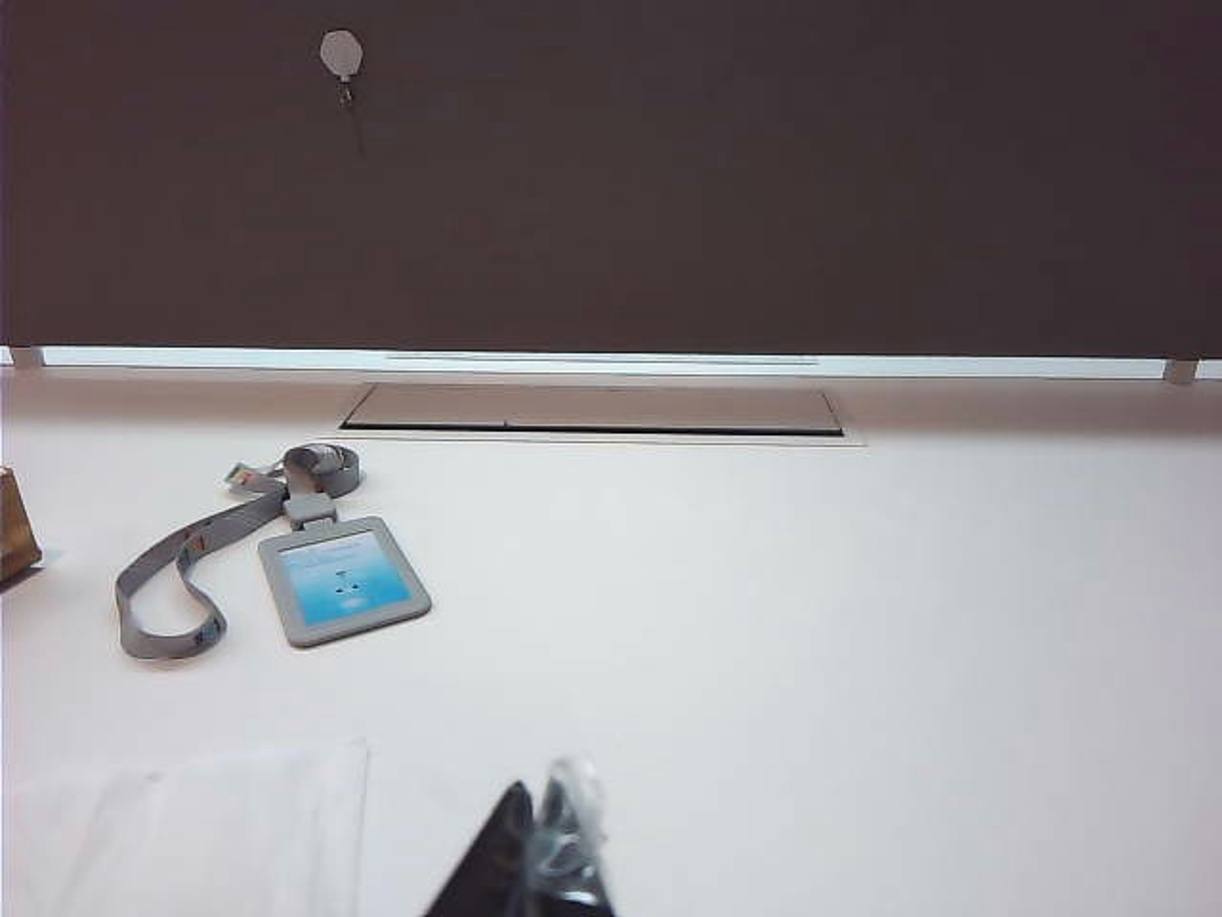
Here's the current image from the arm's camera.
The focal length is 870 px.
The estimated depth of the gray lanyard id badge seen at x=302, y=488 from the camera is 52.8 centimetres.
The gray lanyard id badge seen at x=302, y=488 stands 1.8 centimetres high.
